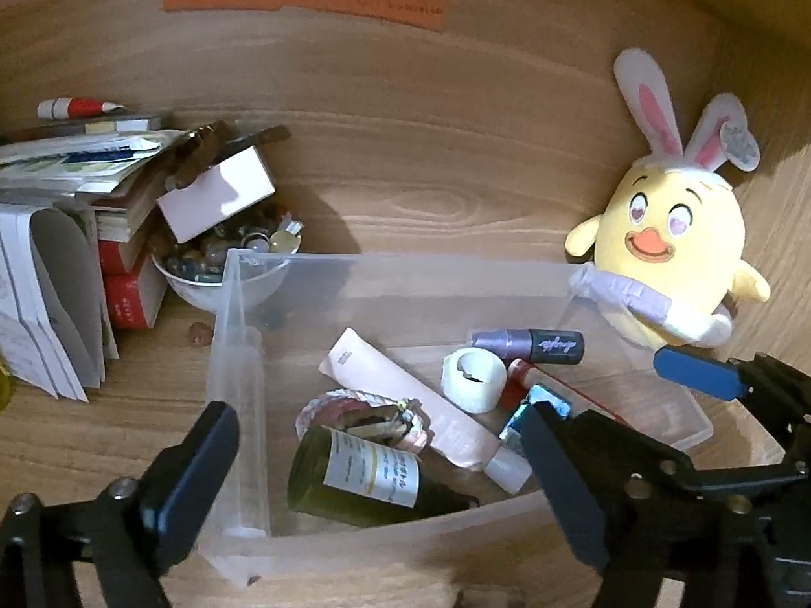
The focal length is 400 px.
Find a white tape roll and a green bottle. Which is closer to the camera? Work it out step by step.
White tape roll: pixel (472, 373), depth: about 24.9 cm
Green bottle: pixel (346, 478), depth: about 14.8 cm
Depths: 14.8 < 24.9
Closer to the camera: green bottle
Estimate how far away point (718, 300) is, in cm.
25.6
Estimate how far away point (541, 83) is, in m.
0.286
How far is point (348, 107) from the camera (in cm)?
27.9
